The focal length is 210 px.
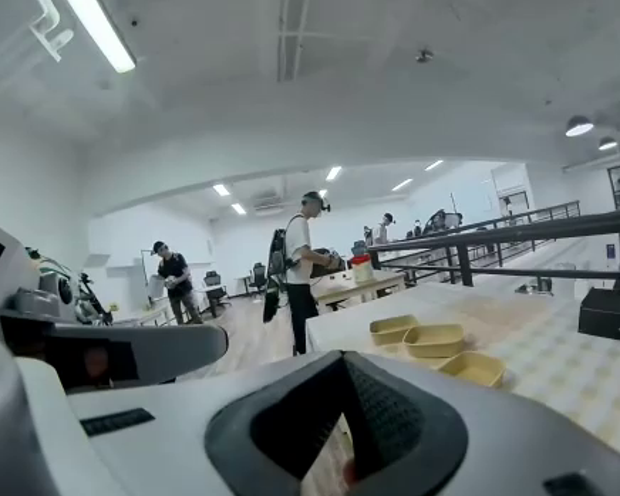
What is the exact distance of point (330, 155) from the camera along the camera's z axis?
2520 mm

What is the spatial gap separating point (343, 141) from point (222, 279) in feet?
16.611

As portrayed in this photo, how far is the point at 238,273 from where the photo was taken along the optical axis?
236.81 inches

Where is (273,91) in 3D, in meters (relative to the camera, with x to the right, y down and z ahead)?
(-0.530, -2.003, 2.438)

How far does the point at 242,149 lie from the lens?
2.423m

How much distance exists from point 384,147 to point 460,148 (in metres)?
1.358

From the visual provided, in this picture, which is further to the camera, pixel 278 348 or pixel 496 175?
pixel 496 175

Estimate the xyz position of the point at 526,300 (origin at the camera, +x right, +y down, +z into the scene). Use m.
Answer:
(0.781, 0.201, 0.535)

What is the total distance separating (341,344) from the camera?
2.324ft

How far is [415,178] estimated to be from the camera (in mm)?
4874

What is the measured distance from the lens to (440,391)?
0.188ft

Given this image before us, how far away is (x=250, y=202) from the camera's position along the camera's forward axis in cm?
590.9

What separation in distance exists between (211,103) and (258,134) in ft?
2.688

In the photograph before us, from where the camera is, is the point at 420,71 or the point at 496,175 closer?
the point at 420,71

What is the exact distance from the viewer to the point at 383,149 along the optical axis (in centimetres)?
258.3

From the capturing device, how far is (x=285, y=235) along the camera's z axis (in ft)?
6.522

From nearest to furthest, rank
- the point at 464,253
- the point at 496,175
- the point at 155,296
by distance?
1. the point at 464,253
2. the point at 155,296
3. the point at 496,175

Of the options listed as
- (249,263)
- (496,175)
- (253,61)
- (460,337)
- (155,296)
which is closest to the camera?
(460,337)

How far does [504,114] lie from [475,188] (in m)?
2.064

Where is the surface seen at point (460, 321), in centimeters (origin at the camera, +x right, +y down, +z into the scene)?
(50.3, 25.9, 60.0)

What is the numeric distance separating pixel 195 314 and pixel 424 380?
3968 mm

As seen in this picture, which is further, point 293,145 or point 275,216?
point 275,216

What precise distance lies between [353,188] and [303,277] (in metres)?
3.998
